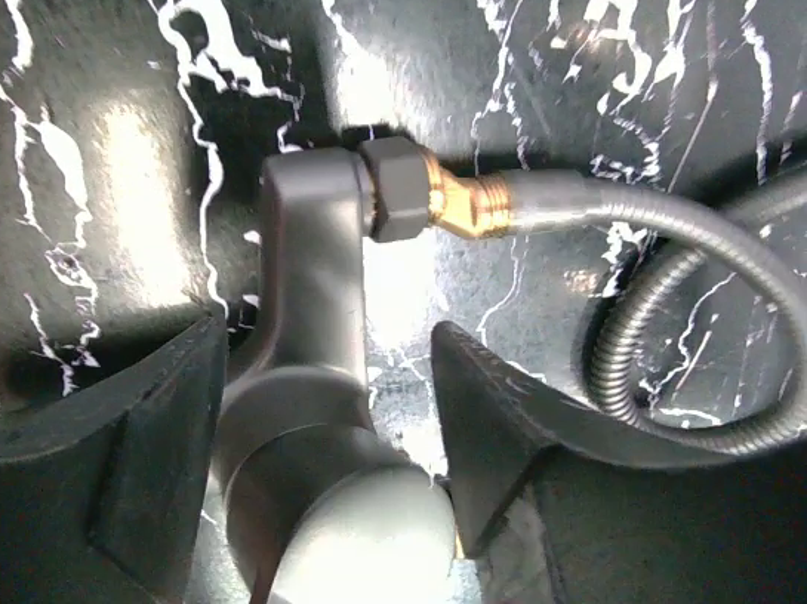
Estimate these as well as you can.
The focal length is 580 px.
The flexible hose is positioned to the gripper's right.
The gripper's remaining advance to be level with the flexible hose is 4.3 centimeters.
